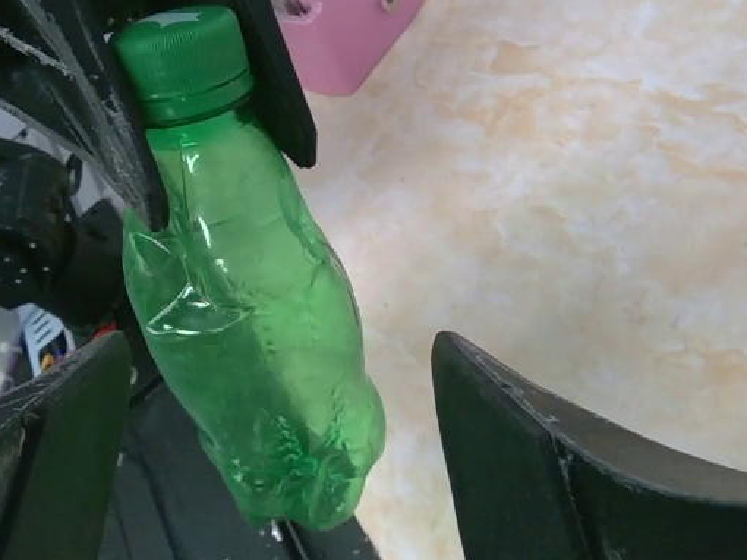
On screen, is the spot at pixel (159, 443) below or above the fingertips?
Below.

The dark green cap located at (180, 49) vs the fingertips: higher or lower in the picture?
Higher.

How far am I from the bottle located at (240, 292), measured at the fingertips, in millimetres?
About 16 millimetres.

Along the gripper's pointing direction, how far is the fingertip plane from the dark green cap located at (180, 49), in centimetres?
About 3.3 centimetres.

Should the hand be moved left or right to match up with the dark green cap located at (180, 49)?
Left.

